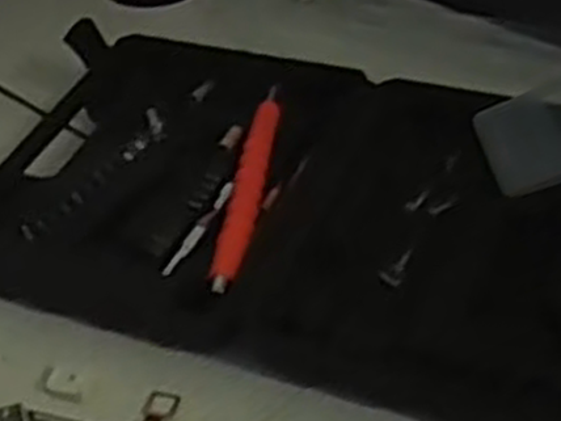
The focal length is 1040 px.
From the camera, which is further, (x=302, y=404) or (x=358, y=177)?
(x=358, y=177)

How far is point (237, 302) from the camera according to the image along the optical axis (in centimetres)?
48.1

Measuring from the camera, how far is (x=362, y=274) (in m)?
0.511

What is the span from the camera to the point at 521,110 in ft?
1.820

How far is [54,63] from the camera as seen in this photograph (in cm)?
69.7

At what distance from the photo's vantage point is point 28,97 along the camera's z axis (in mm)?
678

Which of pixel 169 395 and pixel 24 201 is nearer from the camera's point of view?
pixel 169 395

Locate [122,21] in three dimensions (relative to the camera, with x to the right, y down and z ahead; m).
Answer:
(-0.112, -0.134, 0.737)

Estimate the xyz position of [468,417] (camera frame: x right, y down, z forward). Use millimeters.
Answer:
(80, 88, 446)

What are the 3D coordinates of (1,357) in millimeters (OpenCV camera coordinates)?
(-133, 70, 497)

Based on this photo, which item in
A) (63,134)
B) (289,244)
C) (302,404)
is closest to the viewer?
(302,404)

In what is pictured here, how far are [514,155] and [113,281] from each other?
0.714 ft

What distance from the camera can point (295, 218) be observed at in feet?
1.733

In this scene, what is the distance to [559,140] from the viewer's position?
53.9 centimetres

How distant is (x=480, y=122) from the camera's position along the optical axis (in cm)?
56.6

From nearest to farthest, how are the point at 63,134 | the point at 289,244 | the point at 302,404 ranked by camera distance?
1. the point at 302,404
2. the point at 289,244
3. the point at 63,134

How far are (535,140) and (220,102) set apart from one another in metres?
0.192

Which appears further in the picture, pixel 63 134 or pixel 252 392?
pixel 63 134

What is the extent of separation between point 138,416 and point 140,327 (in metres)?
0.050

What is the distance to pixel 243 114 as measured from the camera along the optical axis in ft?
2.021

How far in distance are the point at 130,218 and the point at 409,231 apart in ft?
0.474

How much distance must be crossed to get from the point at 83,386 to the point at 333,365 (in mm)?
115

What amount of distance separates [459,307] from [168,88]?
0.778ft
